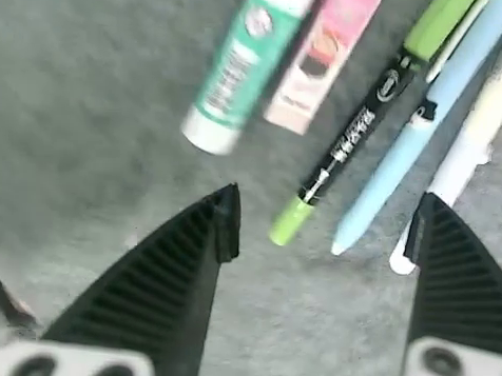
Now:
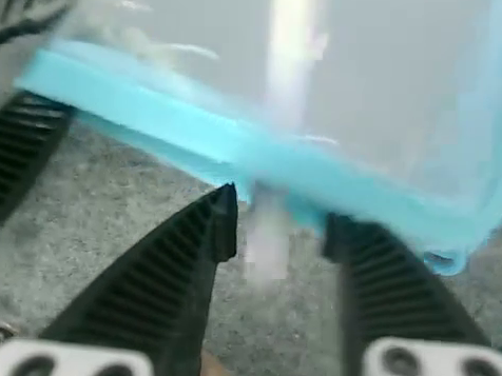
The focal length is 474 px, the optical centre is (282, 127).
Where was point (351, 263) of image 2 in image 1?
on the gripper
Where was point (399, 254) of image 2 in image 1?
on the gripper
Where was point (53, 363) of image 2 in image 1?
on the gripper
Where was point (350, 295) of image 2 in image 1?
on the gripper
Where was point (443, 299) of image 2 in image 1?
on the gripper
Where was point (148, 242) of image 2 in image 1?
on the gripper
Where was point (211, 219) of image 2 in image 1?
on the gripper
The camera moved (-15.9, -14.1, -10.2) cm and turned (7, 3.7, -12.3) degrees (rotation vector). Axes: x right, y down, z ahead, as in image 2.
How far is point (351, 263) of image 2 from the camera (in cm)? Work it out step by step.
Match in image 1: it moves with the camera, so can't triangulate
Depth ≈ 10.1 cm
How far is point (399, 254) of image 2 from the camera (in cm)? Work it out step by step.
Match in image 1: it moves with the camera, so can't triangulate
Depth ≈ 10.3 cm
